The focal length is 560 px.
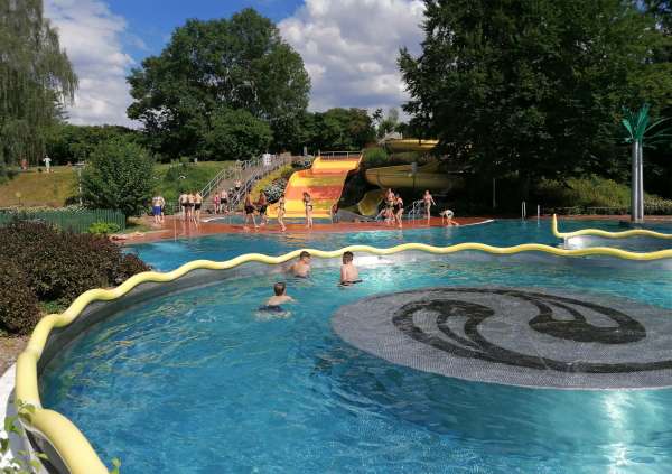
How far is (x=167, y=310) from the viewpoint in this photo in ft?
35.0

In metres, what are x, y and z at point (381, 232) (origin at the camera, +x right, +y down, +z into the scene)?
(1.84, -0.18, 22.66)

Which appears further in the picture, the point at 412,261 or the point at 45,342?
the point at 412,261

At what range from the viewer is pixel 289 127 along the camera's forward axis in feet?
220

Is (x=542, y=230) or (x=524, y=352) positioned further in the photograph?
(x=542, y=230)

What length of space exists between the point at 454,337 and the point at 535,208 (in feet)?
87.2

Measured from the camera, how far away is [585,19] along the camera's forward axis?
2753 cm

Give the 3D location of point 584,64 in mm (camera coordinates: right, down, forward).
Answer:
(12738, -8856, 28609)

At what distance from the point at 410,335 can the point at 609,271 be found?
773 centimetres

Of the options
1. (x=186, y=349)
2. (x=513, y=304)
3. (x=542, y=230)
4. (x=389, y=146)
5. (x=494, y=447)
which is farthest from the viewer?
(x=389, y=146)

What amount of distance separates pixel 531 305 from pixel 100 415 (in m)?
7.29

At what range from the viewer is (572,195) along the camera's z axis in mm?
34625

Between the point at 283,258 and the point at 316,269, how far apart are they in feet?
3.11

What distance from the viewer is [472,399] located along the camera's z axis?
6207 millimetres

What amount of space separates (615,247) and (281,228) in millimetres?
13279

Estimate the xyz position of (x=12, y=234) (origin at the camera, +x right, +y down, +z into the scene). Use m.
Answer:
(-6.47, -0.04, 11.16)

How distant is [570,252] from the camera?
14.5 meters

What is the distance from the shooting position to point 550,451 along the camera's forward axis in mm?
5117

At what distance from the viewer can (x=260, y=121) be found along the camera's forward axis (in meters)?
58.4

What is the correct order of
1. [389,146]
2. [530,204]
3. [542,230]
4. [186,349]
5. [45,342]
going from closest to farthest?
[45,342]
[186,349]
[542,230]
[530,204]
[389,146]

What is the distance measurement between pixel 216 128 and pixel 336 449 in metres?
53.2

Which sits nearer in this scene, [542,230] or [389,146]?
[542,230]

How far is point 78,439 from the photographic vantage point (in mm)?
3430
